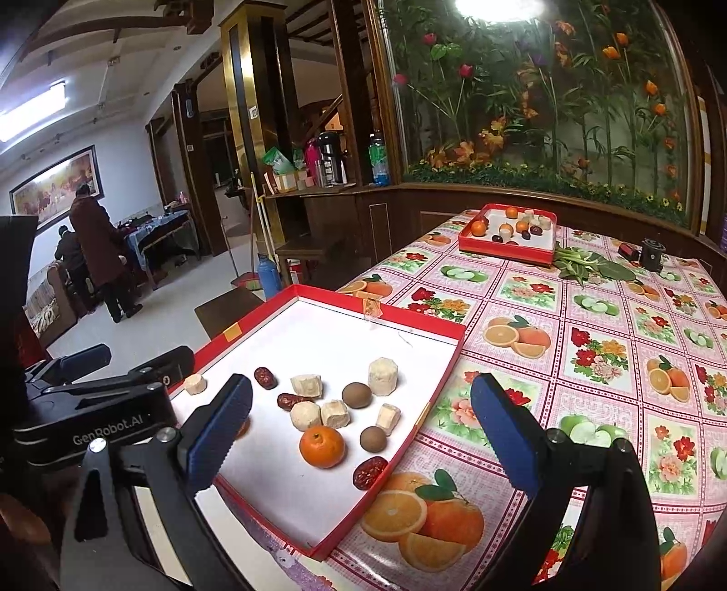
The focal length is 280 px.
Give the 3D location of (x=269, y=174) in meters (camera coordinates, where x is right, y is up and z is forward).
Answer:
(-0.656, 0.906, 1.805)

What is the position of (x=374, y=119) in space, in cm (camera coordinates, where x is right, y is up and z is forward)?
(8.8, 112.9, 148.6)

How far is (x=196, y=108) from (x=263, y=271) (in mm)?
2693

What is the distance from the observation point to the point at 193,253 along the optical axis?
3405 millimetres

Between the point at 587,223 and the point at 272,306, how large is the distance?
53.29 inches

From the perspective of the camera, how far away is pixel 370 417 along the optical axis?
0.228 metres

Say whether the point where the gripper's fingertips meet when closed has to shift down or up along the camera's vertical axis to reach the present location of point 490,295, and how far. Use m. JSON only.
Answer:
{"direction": "up", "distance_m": 0.044}

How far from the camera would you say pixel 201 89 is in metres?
2.670

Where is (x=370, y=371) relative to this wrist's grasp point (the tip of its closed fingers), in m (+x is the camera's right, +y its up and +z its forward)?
(0.008, -0.027, 0.116)

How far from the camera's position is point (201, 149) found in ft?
9.059

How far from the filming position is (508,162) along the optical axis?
44.29 inches

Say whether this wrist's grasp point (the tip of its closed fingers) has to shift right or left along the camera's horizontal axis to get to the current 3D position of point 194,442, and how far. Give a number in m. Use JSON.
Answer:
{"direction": "left", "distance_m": 0.051}

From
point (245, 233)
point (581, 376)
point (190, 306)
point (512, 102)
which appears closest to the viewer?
point (581, 376)

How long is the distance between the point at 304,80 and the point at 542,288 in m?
5.211

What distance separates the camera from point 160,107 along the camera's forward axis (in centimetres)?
251.6

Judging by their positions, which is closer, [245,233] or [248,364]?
[248,364]

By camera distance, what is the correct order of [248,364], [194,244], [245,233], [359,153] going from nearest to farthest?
[248,364], [359,153], [194,244], [245,233]

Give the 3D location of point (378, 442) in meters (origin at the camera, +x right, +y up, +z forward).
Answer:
(0.014, -0.107, 0.193)

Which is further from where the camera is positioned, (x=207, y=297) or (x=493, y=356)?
(x=207, y=297)

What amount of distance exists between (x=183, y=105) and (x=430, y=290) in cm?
378.5

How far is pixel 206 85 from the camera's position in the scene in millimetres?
2632

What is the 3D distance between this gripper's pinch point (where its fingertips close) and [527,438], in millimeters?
80

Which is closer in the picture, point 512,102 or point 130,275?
point 512,102

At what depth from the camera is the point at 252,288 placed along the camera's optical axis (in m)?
2.099

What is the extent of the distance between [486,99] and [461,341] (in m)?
1.351

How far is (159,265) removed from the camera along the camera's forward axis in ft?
10.121

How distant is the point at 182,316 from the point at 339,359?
2.275 m
